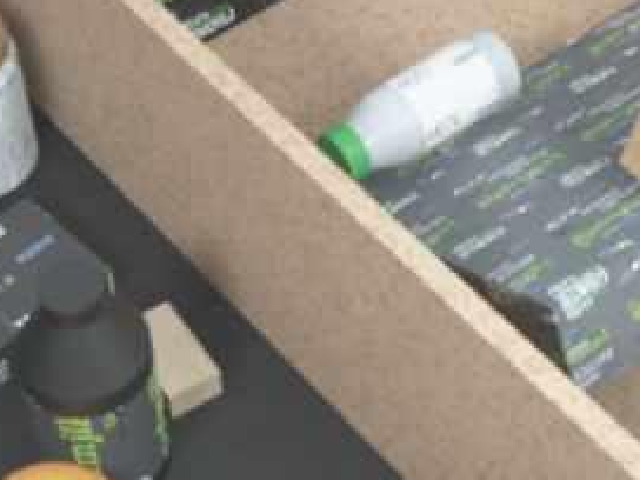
Measure how far the bottle near x=424, y=107 and the spot at x=41, y=290 are from each other.
(1) 0.40 m
(2) 0.24 m
Answer:
(2) 0.24 m
From the camera, how far is the spot at x=215, y=450?
(1) 0.47 m
(2) 0.90 m
Answer:
(2) 0.90 m
In this image, is the spot at x=81, y=462 over 2 m away from the camera?
(1) Yes
(2) No
Answer:
(2) No
